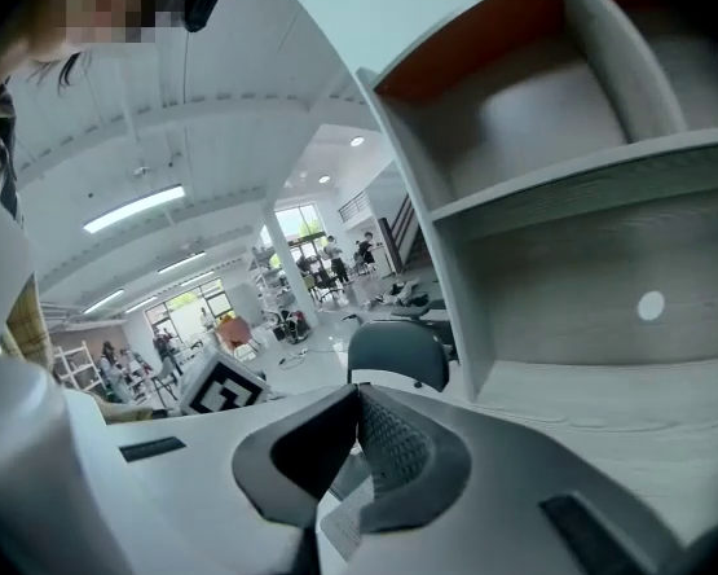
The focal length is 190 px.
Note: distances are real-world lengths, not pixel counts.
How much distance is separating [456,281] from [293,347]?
3.15 metres

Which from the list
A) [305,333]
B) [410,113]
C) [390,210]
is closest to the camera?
[410,113]

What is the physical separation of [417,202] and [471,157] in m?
0.15

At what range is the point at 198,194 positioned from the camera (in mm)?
2213

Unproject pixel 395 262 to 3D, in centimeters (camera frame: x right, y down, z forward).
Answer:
(76.1, -53.0, 402.8)

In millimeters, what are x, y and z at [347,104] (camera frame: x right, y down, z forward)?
(-138, -2129, 1764)

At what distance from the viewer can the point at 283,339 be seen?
351.0 centimetres

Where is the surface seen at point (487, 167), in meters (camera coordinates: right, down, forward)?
(0.205, -0.191, 0.249)

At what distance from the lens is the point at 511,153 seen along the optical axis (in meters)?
0.21

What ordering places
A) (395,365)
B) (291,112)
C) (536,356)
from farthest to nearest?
(291,112)
(395,365)
(536,356)

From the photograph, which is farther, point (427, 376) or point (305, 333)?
point (305, 333)

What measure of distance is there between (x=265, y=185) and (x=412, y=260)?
3.17 metres

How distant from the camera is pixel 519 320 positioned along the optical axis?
0.999 ft

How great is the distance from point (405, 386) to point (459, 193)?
4.549 ft

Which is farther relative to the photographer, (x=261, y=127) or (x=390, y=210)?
(x=390, y=210)

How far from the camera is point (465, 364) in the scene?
0.905 feet

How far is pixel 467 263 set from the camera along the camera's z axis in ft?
0.95

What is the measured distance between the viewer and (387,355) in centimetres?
62.0

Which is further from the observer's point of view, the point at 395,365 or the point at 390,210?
the point at 390,210

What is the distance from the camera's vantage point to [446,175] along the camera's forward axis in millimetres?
286

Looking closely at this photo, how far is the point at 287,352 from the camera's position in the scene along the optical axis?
9.478 ft

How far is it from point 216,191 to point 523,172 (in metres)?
3.47

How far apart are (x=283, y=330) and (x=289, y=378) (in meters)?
1.34
